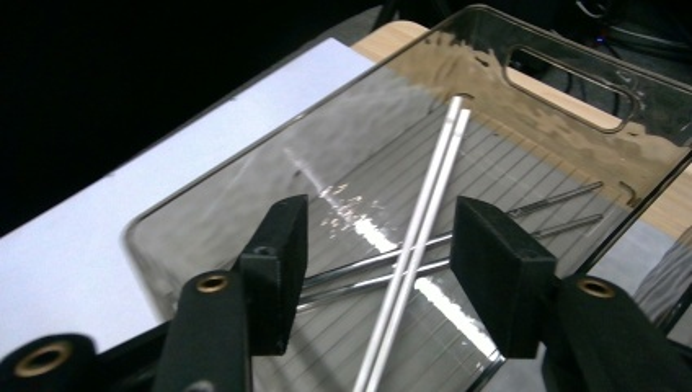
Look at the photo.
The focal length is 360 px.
Input: What depth would a depth sensor at the camera report for the point at (35,123)? Use a full sentence.
Output: The range from the camera to the point at (35,123) is 29.7 cm.
Input: Are the camera and the point at (376,302) separated by more than 9 cm?
Output: Yes
Input: Can you tell me which is farther away, the point at (385,304) or the point at (488,43)? Use a full sentence.
Output: In terms of distance to the camera, between the point at (385,304) and the point at (488,43) the larger belongs to the point at (488,43).
Input: Please verify whether the lens is less than 41 cm from the point at (87,302).
Output: Yes
Input: Compute the depth of the point at (345,134) in camera coordinates. Use a full sentence.
Output: The point at (345,134) is at a depth of 24.0 cm.
